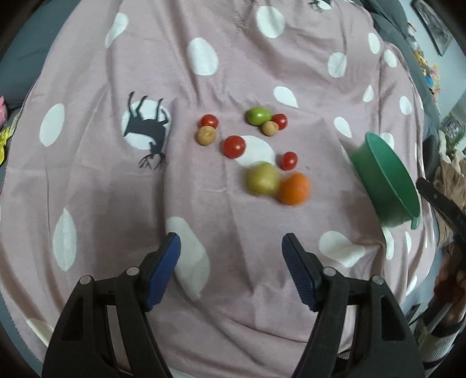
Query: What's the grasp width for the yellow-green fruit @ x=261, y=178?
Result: 4.3 cm
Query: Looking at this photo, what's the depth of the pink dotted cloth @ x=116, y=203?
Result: 15.8 cm
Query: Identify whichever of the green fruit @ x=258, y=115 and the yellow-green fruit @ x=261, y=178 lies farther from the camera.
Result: the green fruit
